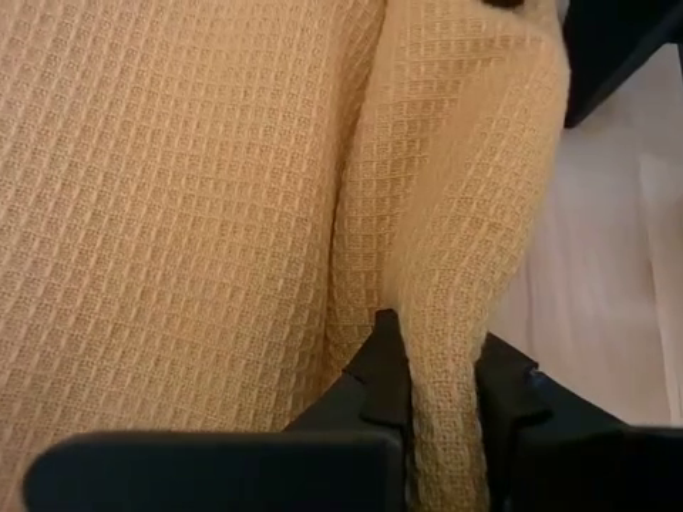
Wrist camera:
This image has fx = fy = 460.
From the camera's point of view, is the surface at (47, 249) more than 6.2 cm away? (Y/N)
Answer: Y
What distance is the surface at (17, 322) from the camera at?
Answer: roughly 11.1 cm
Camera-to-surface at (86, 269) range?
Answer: roughly 11.7 cm
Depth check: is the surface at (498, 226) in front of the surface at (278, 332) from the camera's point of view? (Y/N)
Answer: Y
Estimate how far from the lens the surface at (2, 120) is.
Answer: roughly 11.7 cm
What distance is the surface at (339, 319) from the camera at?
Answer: roughly 12.4 cm
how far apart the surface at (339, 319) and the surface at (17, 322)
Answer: roughly 7.5 cm
